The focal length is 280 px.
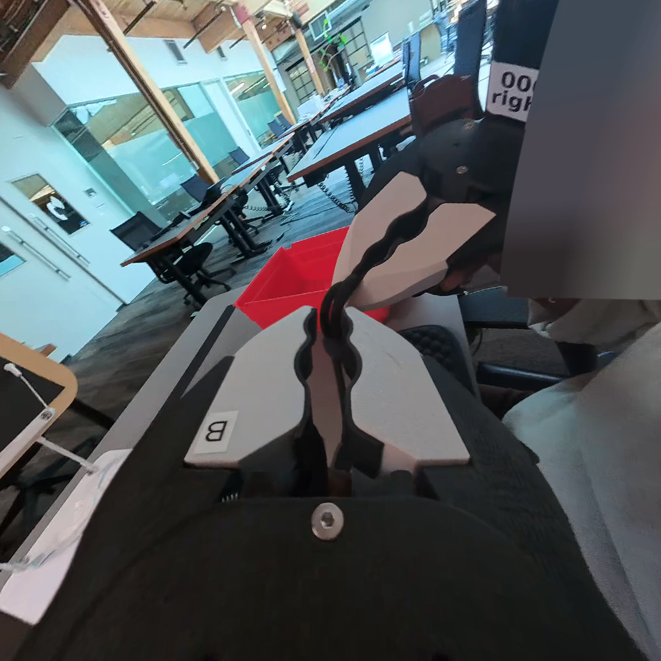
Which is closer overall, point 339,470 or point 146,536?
point 146,536

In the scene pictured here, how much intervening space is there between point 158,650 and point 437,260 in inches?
5.86

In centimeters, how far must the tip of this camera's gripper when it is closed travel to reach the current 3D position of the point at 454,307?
34.1

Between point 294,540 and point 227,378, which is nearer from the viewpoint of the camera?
point 294,540

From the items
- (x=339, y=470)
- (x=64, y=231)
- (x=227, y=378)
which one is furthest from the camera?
(x=64, y=231)

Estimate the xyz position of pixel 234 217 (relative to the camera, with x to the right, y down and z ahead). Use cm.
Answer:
(-115.1, -135.4, 333.0)

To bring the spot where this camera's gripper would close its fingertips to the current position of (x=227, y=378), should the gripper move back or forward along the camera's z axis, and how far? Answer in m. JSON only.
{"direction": "back", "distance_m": 0.058}

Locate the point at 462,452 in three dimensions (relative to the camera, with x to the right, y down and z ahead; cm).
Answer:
(3.1, 2.9, 6.5)

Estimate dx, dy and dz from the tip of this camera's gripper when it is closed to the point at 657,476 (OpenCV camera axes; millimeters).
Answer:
(197, 97, 22)

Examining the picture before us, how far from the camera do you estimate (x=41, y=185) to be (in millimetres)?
3931

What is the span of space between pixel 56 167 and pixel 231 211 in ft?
10.407

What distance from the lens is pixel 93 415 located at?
1752 millimetres

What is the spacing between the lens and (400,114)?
1.477m

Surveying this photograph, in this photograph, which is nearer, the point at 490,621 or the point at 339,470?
the point at 490,621

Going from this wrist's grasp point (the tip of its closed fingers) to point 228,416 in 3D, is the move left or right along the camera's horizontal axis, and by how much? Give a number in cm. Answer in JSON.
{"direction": "left", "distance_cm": 2.7}

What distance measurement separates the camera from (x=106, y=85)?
438.5cm

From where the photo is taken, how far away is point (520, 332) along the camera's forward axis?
1.153 meters

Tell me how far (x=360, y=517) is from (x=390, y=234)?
0.467ft

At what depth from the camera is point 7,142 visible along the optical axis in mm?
3696

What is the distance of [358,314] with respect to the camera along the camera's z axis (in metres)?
0.117

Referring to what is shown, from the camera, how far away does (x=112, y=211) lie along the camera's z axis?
186.03 inches

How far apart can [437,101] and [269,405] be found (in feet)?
6.883

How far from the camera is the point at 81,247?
420.4 cm

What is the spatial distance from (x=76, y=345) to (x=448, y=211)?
5311 millimetres

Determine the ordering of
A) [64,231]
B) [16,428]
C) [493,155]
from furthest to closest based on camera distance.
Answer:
[64,231]
[16,428]
[493,155]

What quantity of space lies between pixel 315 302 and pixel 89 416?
2050 millimetres

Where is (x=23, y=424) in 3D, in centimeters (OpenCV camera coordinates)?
(-44.0, 13.5, 39.7)
